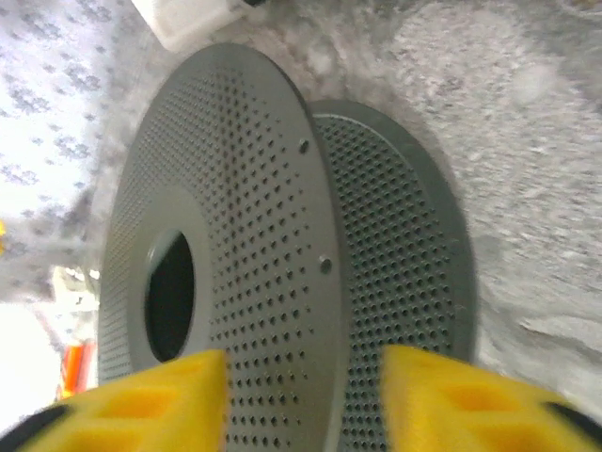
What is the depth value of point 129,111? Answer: around 471 mm
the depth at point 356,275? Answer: around 156 mm
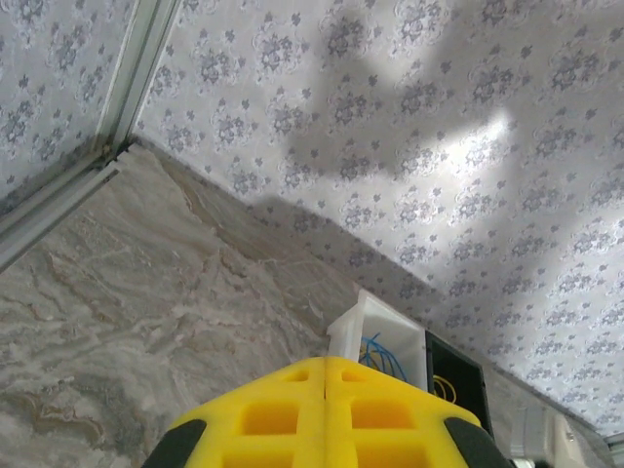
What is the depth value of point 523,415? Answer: around 267 mm
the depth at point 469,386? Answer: around 574 mm
